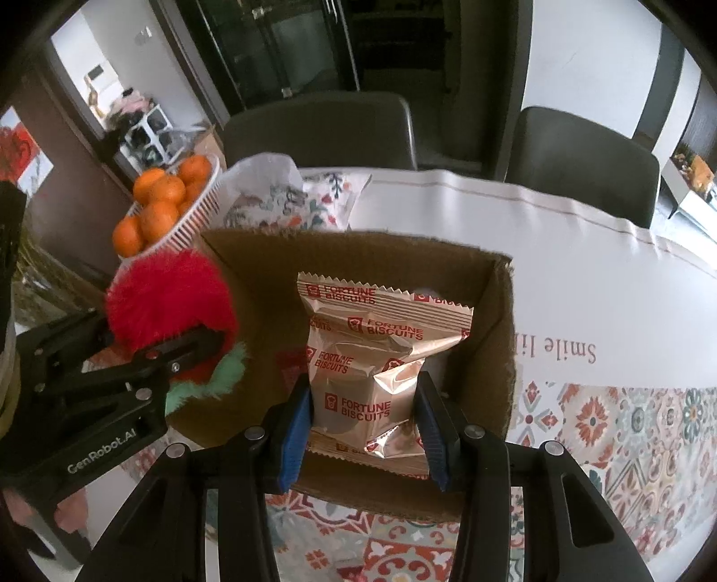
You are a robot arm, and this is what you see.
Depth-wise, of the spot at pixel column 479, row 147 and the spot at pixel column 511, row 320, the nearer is the spot at pixel column 511, row 320.
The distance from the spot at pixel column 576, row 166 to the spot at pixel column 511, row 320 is 0.434m.
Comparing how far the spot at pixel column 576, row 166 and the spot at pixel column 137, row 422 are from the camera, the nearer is the spot at pixel column 137, row 422.
